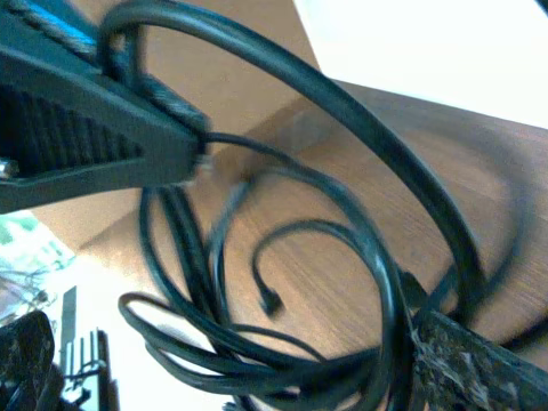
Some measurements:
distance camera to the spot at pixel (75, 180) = 10.7 cm
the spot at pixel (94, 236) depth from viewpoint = 93.0 cm
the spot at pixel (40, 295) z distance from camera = 251.5 cm
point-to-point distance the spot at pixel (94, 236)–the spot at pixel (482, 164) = 86.5 cm
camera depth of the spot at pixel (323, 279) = 52.8 cm
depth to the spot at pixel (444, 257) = 47.8 cm
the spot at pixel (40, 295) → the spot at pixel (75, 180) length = 298.1 cm
